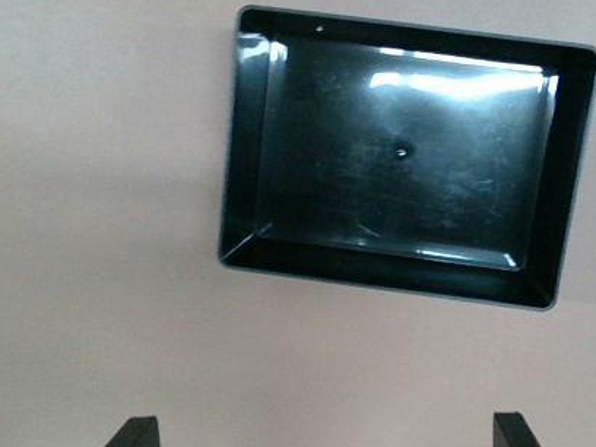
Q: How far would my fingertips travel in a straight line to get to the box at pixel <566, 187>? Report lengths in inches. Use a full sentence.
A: The box at pixel <566, 187> sits 17.4 in from the gripper's fingertips.
